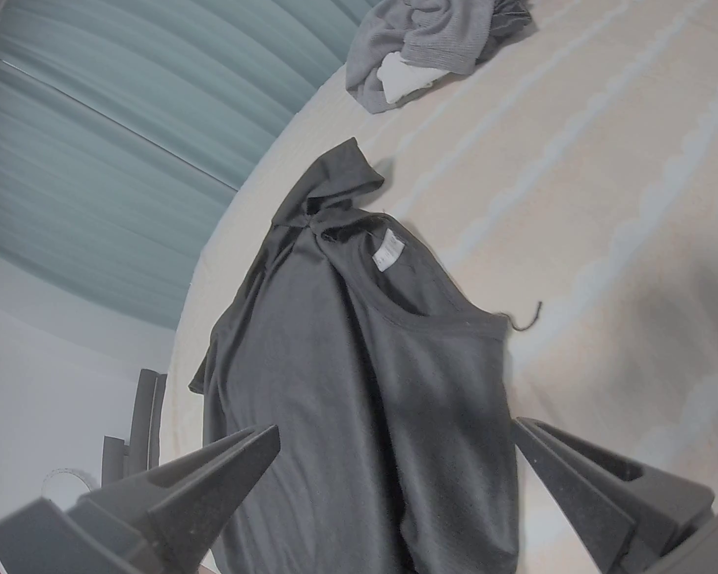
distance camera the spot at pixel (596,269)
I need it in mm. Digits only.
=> 92
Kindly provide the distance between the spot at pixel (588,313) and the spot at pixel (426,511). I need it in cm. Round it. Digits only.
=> 13
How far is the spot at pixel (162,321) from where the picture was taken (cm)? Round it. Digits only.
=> 214
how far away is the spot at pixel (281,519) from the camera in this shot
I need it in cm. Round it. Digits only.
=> 17
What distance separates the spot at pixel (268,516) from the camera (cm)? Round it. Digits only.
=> 18
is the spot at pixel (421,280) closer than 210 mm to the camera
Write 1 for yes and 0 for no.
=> 1
